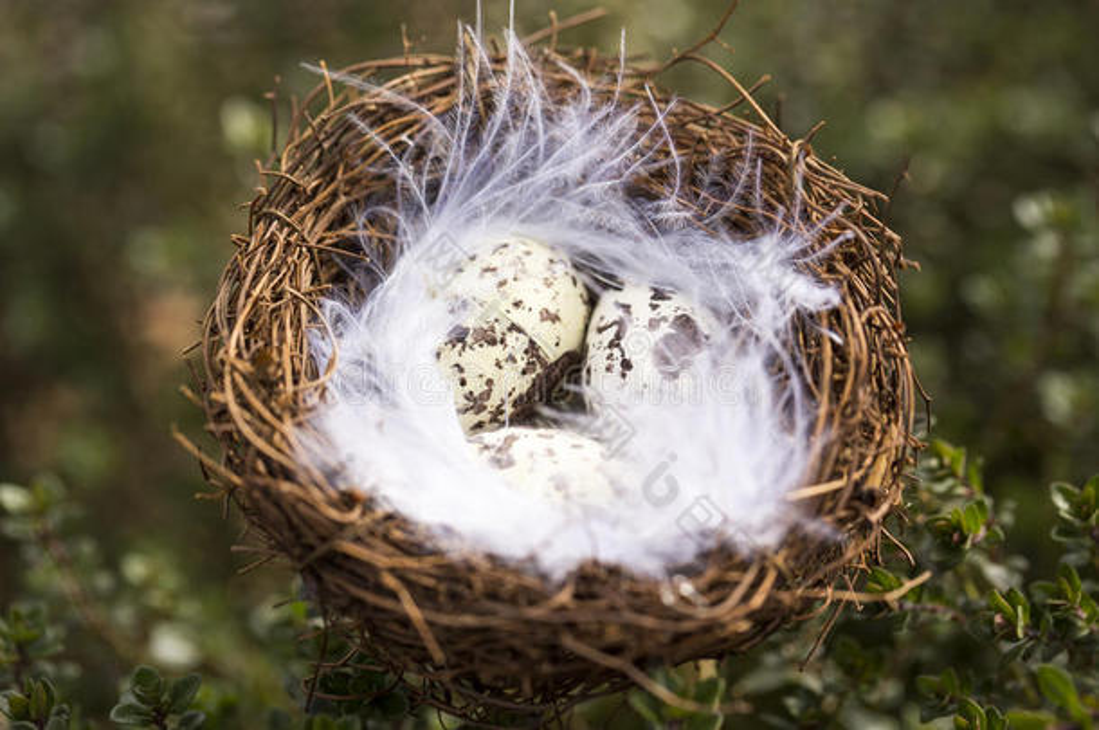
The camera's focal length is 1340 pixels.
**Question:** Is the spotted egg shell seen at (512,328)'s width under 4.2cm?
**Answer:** yes

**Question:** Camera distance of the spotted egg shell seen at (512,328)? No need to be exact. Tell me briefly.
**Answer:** Depth: 21cm.

